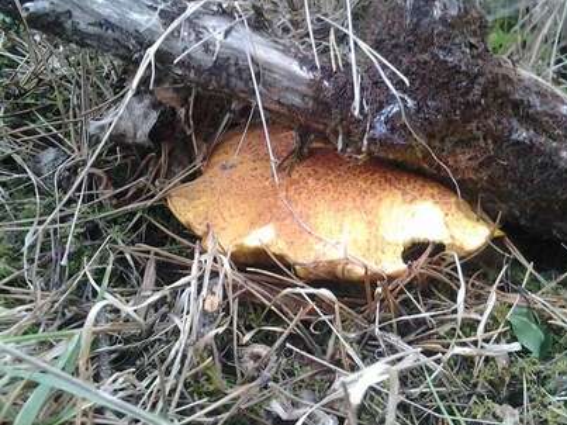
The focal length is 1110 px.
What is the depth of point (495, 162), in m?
0.423
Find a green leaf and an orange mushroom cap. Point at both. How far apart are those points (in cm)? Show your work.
Green leaf: at (529, 331), depth: about 41.2 cm
Orange mushroom cap: at (321, 208), depth: about 41.0 cm
Offset across the image: about 9.0 cm
Depth offset = 41.2 - 41.0 = 0.2 cm
Total distance = sqrt(offset across the image^2 + depth offset^2) = sqrt(9.0^2 + 0.2^2) = 9.0 cm
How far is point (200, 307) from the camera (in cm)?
39.2
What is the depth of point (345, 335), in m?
0.394
